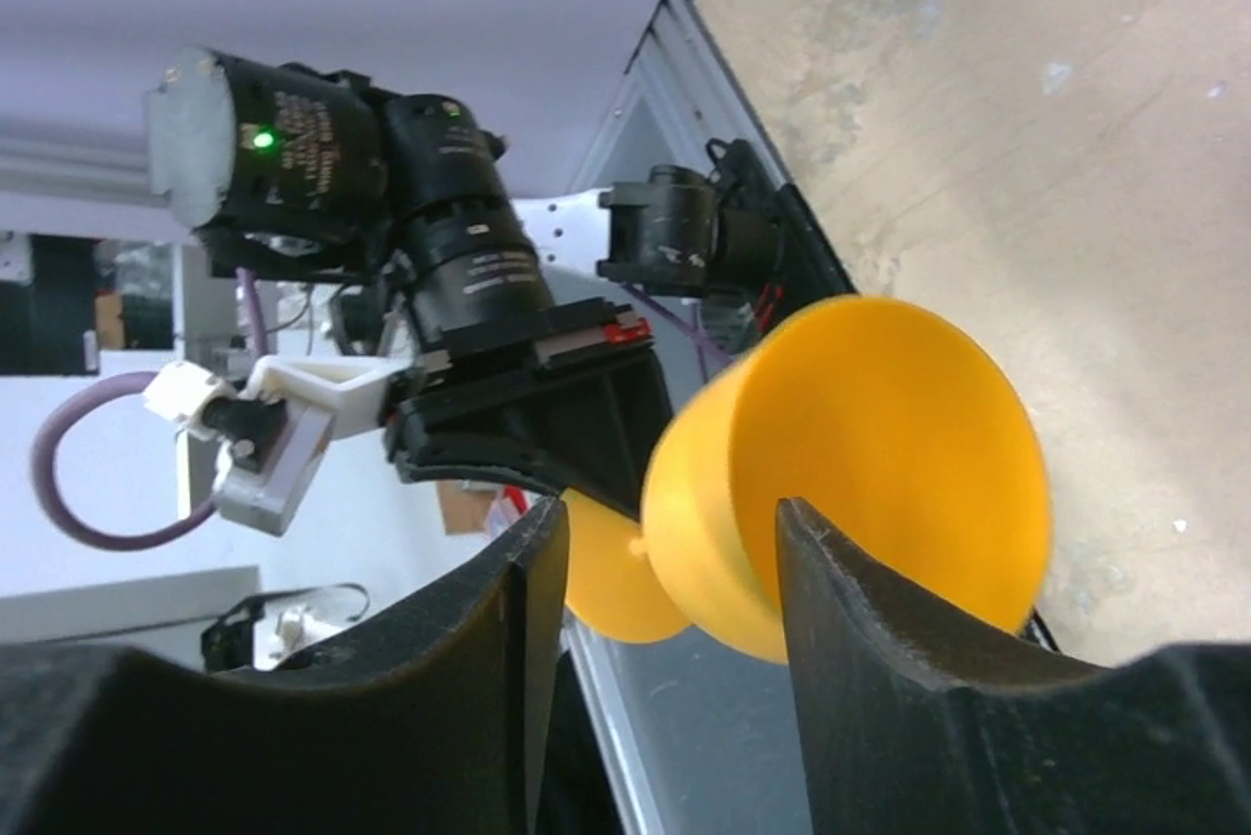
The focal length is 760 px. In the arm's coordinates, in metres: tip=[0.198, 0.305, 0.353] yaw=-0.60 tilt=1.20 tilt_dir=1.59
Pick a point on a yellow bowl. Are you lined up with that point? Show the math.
Yellow bowl: at (868, 450)
Spot straight below the gripper: (903, 484)
Error right in the picture ~ -0.005 m
Error up in the picture ~ 0.009 m
Picture right, in the arm's axes = (cos(yaw), sin(yaw)) = (cos(-0.60), sin(-0.60)) = (0.825, -0.565)
Picture up, in the arm's axes = (-sin(yaw), cos(yaw)) = (0.565, 0.825)
Move = error right * picture right + error up * picture up = -0.005 * (0.825, -0.565) + 0.009 * (0.565, 0.825) = (0.001, 0.010) m
New position = tip + move = (0.198, 0.305) + (0.001, 0.010) = (0.199, 0.315) m
Length of the move = sqrt(0.001**2 + 0.010**2) = 0.010 m
Lined up (within 0.02 m)? 0.010 < 0.02, so yes
